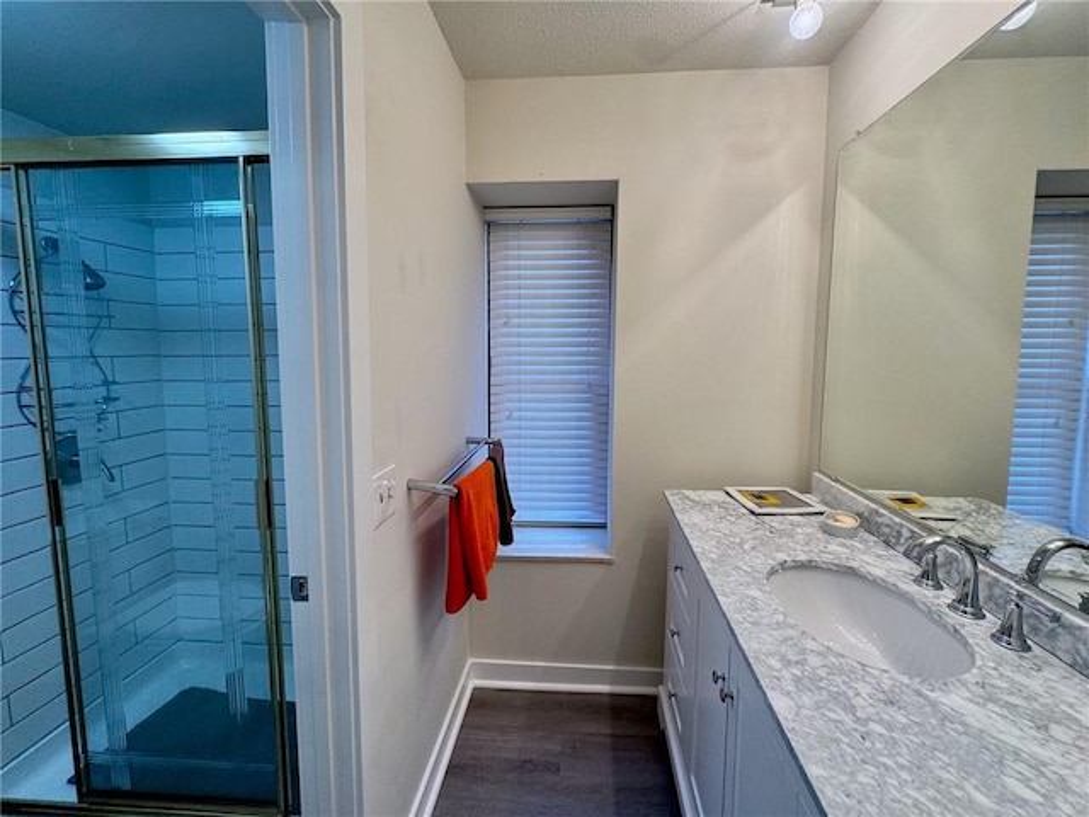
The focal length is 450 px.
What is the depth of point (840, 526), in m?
1.327
